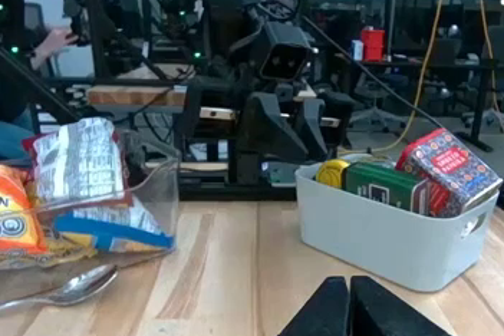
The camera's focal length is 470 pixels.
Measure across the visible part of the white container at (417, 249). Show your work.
True size ≈ 19.4 cm
Edge pixels: (300, 217), (481, 245)
Size in pixels = √((481 − 300)² + (245 − 217)²) = 183 px
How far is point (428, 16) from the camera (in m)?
4.304
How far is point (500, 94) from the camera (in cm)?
465.3
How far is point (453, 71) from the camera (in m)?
4.285
